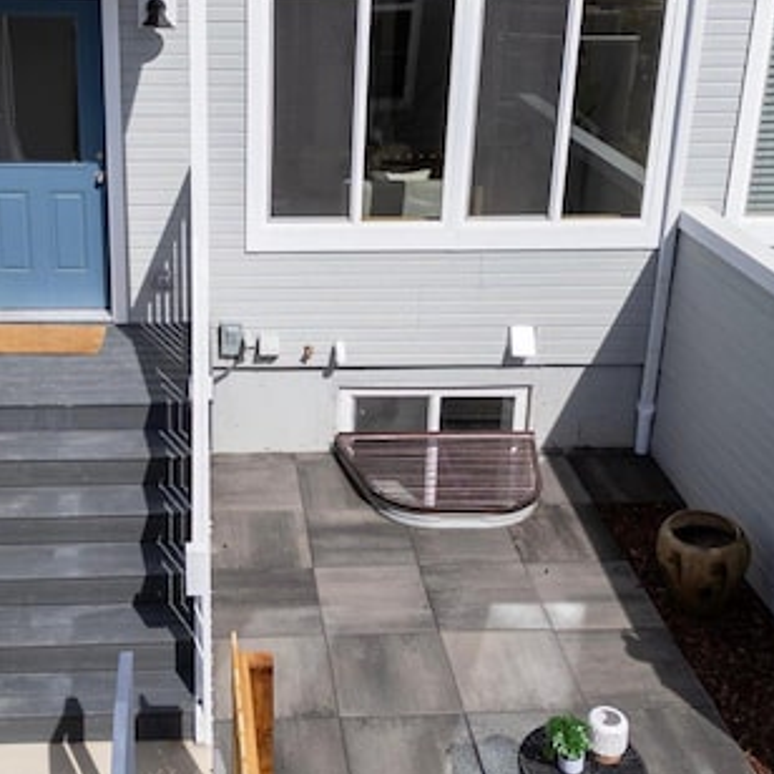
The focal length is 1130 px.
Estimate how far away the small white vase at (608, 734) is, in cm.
496.5
